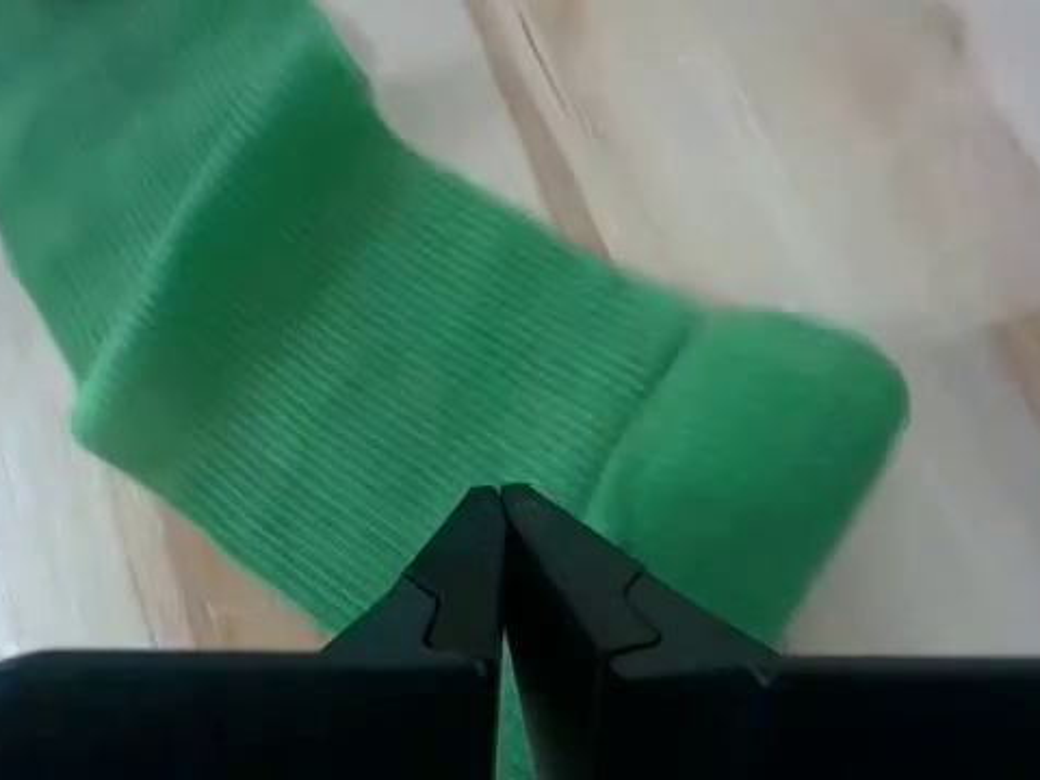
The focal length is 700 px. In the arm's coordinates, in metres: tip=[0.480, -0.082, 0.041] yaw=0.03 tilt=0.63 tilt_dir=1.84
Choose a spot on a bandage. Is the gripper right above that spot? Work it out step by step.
Bandage: at (391, 499)
Spot straight below the gripper: (522, 535)
Gap right in the image: about -0.028 m
Gap up in the image: about 0.008 m
Image right, in the arm's axes = (cos(yaw), sin(yaw)) = (cos(0.03), sin(0.03)) = (1.000, 0.030)
Image up, in the arm's axes = (-sin(yaw), cos(yaw)) = (-0.030, 1.000)
Move = gap right * image right + gap up * image up = -0.028 * (1.000, 0.030) + 0.008 * (-0.030, 1.000) = (-0.028, 0.007) m
Target = tip + move = (0.480, -0.082) + (-0.028, 0.007) = (0.452, -0.075) m
Distance to move = sqrt((-0.028)^2 + 0.007^2) = 0.029 m
Lined up (within 0.02 m)? 0.029 >= 0.02, so no
